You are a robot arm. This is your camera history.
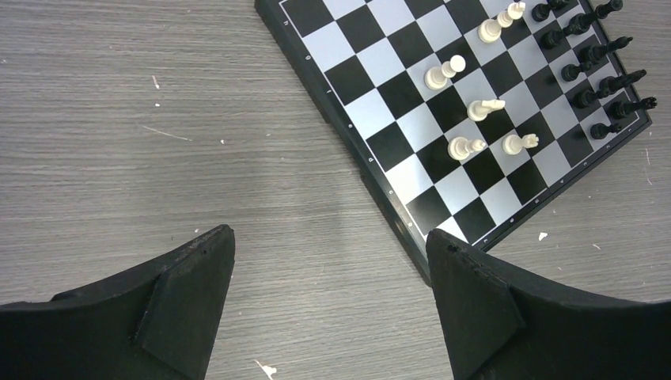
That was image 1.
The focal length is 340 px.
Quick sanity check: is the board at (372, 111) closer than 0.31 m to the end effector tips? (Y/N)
Y
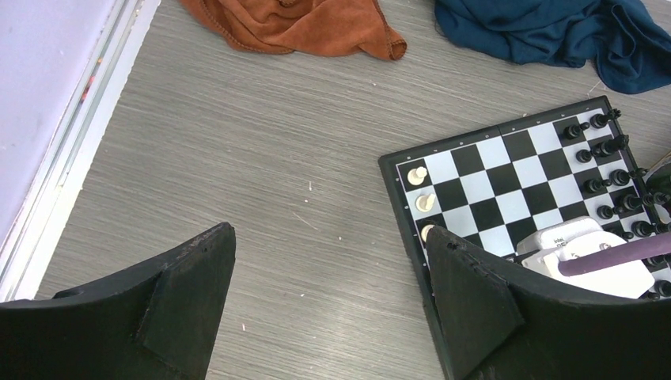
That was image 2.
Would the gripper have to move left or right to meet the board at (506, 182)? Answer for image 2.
Right
